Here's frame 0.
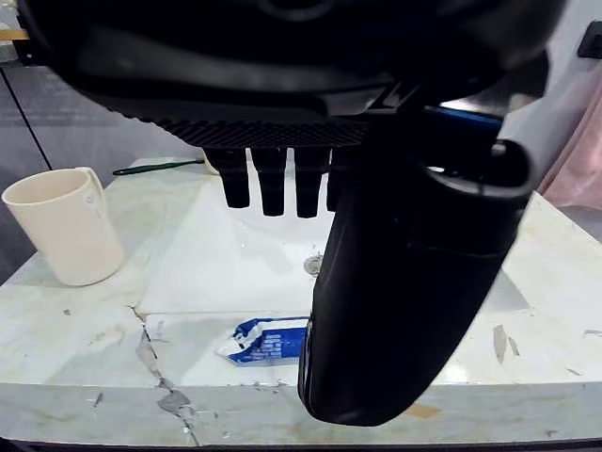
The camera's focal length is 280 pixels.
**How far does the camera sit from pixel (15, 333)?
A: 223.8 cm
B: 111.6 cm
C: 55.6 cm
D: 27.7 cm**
D

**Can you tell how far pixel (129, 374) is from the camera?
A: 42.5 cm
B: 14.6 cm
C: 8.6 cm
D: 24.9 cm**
D

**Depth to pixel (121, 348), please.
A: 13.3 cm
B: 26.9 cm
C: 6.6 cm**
B

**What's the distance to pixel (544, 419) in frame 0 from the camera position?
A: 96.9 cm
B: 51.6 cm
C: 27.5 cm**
C

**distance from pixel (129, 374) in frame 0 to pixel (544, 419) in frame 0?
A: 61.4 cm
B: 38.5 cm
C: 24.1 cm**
B

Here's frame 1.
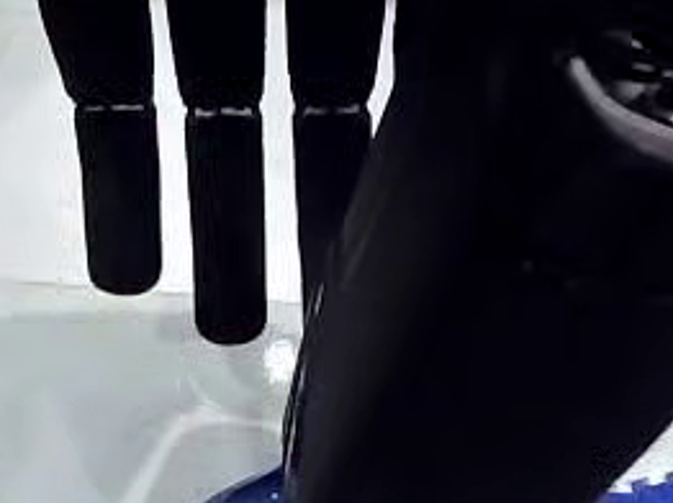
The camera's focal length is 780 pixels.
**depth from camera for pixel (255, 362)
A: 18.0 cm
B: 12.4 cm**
A

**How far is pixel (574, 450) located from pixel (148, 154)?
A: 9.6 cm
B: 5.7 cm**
A

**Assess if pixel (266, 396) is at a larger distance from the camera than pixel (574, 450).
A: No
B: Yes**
B

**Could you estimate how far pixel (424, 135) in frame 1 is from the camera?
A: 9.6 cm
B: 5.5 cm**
B

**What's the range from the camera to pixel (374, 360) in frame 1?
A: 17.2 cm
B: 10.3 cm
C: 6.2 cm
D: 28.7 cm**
C

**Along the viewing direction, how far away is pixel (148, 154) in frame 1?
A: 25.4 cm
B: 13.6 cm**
B

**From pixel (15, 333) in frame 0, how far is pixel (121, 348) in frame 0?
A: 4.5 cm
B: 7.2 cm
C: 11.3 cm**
C

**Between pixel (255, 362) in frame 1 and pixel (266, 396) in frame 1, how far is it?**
1.2 cm

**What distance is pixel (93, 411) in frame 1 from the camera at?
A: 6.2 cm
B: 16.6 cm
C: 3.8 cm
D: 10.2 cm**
B

